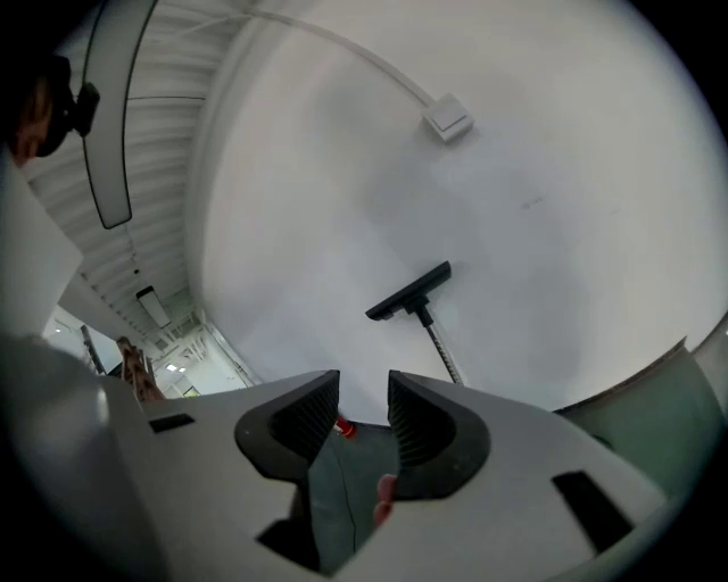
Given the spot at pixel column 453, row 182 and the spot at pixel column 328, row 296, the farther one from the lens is the spot at pixel column 328, row 296.
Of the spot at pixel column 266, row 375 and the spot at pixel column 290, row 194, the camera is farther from the spot at pixel column 266, row 375.
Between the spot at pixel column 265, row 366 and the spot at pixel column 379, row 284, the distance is 1354 mm.
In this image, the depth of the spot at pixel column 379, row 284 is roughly 571 mm.
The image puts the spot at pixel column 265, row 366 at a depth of 1307 mm.
